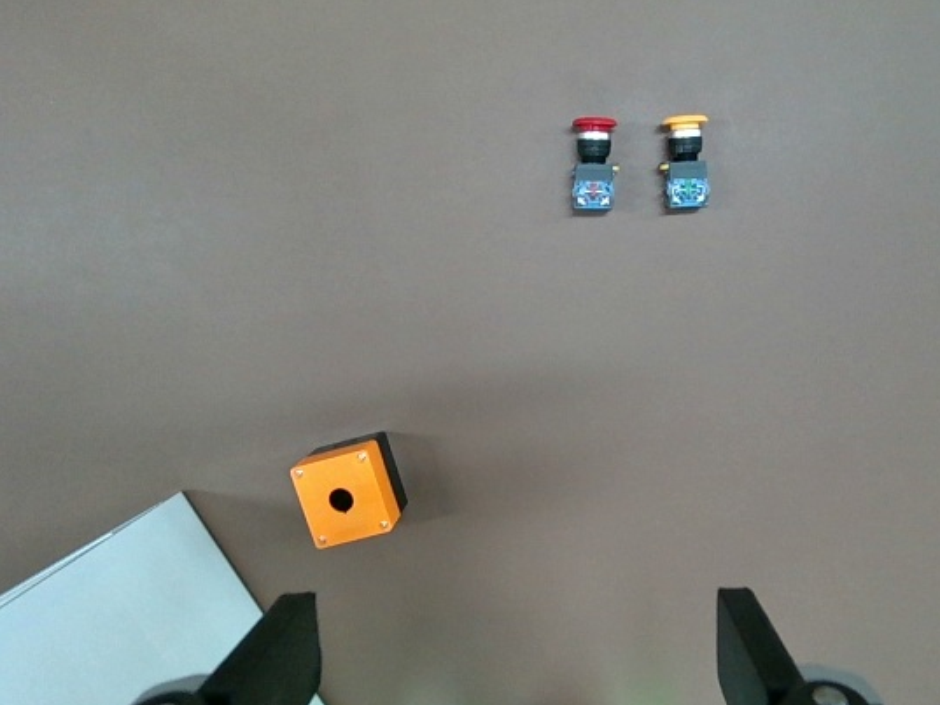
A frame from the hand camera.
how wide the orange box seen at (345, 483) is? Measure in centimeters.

approximately 8.8 cm

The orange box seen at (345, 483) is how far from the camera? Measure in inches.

approximately 23.2 in

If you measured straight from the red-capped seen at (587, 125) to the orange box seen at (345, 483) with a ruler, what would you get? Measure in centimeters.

approximately 37.2 cm

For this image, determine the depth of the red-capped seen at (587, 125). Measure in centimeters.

approximately 57.3 cm

